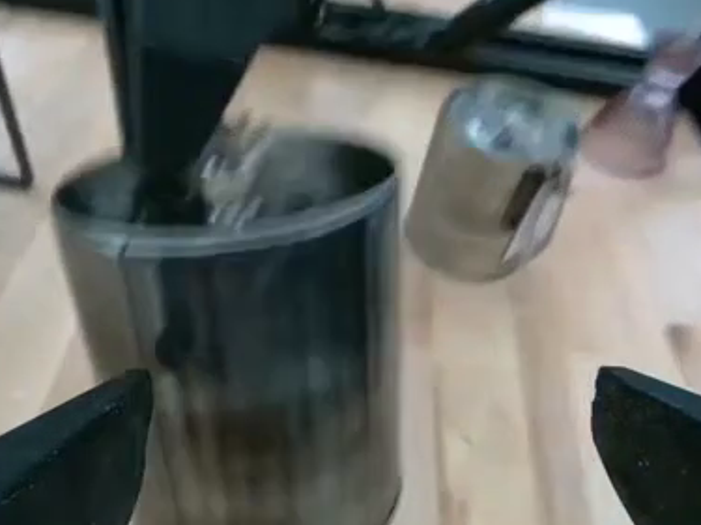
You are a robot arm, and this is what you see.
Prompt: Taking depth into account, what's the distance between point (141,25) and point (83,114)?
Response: roughly 32.4 cm

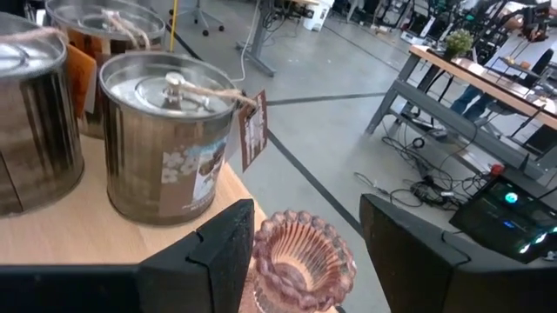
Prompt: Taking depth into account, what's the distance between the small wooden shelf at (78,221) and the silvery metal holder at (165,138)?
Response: roughly 8.9 cm

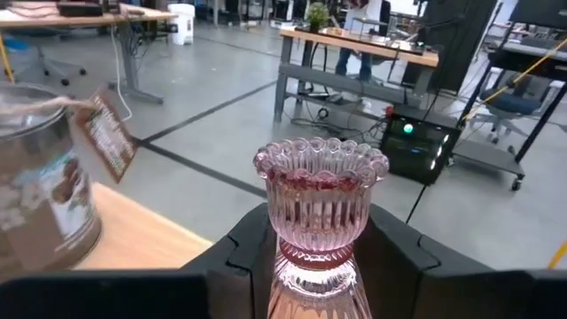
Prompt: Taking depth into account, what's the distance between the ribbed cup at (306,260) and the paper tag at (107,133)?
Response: roughly 15.3 cm

